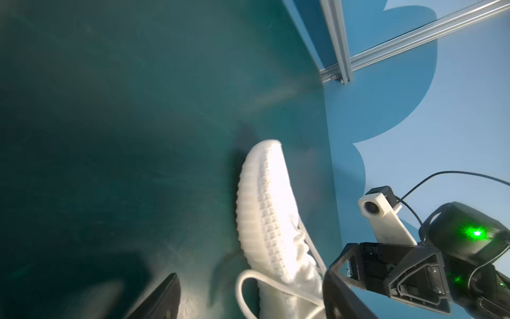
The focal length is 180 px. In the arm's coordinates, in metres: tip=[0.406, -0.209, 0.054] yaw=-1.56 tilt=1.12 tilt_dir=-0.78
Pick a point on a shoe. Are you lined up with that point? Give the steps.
Shoe: at (273, 235)
Going straight down, the gripper lands at: (194, 265)
Offset right in the image ~ 0.056 m
Offset up in the image ~ 0.014 m
Image right, in the arm's axes = (cos(yaw), sin(yaw)) = (cos(-1.56), sin(-1.56)) = (0.011, -1.000)
Image up, in the arm's axes = (-sin(yaw), cos(yaw)) = (1.000, 0.011)
Move = offset right * image right + offset up * image up = 0.056 * (0.011, -1.000) + 0.014 * (1.000, 0.011) = (0.015, -0.056) m
Goal = tip + move = (0.406, -0.209) + (0.015, -0.056) = (0.421, -0.265) m
Length of the move = sqrt(0.015**2 + (-0.056)**2) = 0.058 m
Lined up (within 0.02 m)? 0.058 >= 0.02, so no
